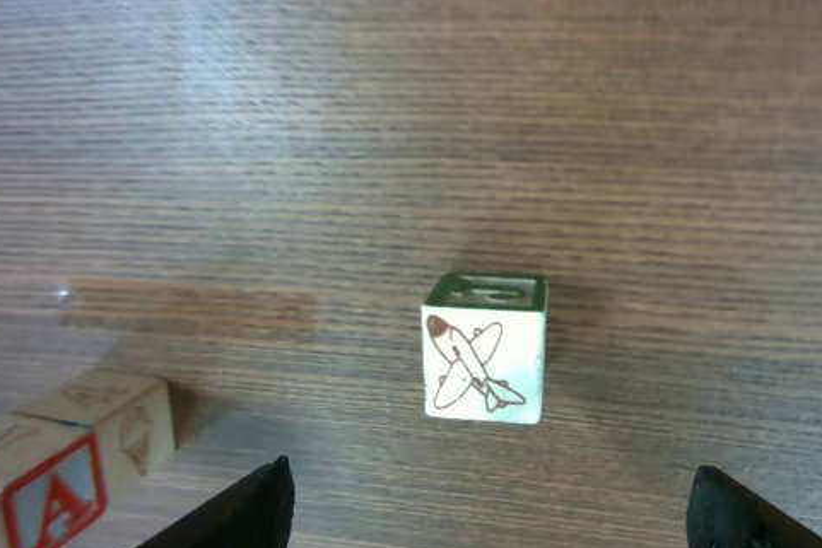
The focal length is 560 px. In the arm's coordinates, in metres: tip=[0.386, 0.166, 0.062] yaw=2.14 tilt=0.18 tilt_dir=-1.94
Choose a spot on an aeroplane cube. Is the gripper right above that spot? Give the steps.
Aeroplane cube: pixel (486, 308)
Going straight down, the gripper lands at: (509, 385)
Offset right in the picture ≈ -0.006 m
Offset up in the picture ≈ 0.019 m
Picture right, in the arm's axes = (cos(yaw), sin(yaw)) = (cos(2.14), sin(2.14)) = (-0.539, 0.842)
Picture up, in the arm's axes = (-sin(yaw), cos(yaw)) = (-0.842, -0.539)
Move = offset right × picture right + offset up × picture up = -0.006 × (-0.539, 0.842) + 0.019 × (-0.842, -0.539) = (-0.013, -0.015) m
New position = tip + move = (0.386, 0.166) + (-0.013, -0.015) = (0.373, 0.151) m
Length of the move = √((-0.013)² + (-0.015)²) = 0.01985 m
Lined up (within 0.02 m)? 0.01985 < 0.02, so yes
